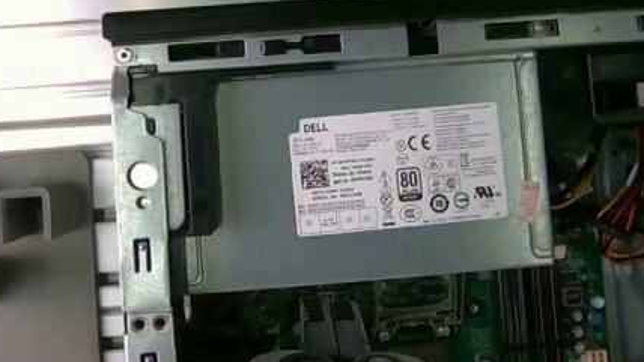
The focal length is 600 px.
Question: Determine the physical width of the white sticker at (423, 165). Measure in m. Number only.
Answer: 0.042

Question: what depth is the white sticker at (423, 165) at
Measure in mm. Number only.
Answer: 217

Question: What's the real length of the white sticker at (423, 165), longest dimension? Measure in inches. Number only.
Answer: 3.0

